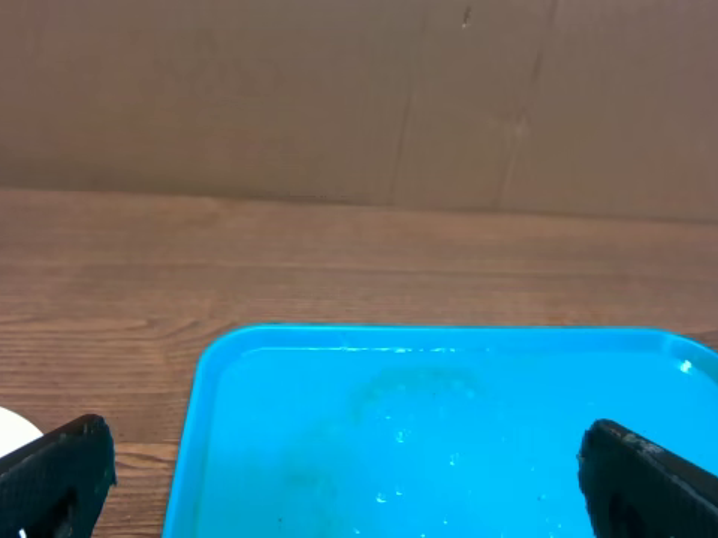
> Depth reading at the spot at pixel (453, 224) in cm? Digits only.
60.8
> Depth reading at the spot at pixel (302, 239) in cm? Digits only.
52.6
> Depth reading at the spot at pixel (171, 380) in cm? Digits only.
32.5
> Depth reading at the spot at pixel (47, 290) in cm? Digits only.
39.5
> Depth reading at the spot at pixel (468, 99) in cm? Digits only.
57.1
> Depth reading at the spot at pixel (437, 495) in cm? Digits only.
27.1
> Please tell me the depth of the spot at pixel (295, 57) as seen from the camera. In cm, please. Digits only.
52.2
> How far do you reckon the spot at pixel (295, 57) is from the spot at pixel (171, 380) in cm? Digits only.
36.7
